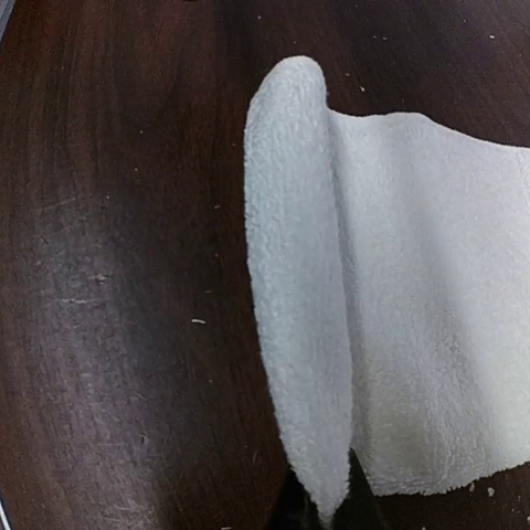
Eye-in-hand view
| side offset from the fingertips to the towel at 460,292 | Right: 47 millimetres. |
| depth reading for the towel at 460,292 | 125 millimetres. |
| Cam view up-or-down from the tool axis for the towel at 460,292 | Up. |
